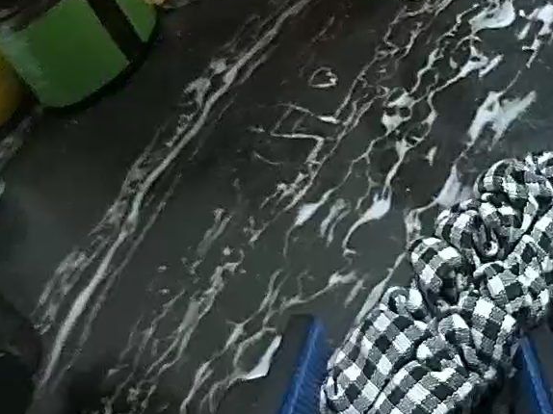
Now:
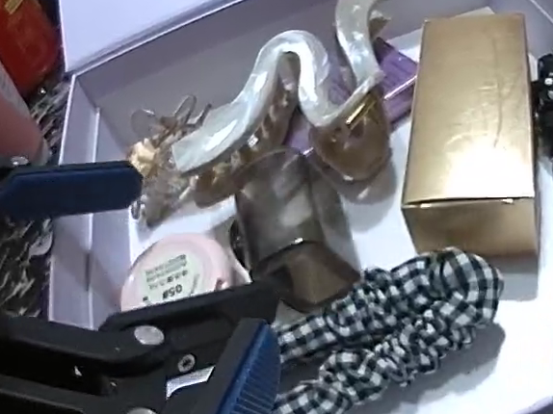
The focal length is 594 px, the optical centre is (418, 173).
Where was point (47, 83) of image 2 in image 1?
out of view
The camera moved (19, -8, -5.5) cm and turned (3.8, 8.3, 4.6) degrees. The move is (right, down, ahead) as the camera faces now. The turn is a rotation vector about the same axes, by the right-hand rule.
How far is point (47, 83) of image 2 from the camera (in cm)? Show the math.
Match in image 1: out of view, so can't triangulate
Estimated depth ~ 35.9 cm
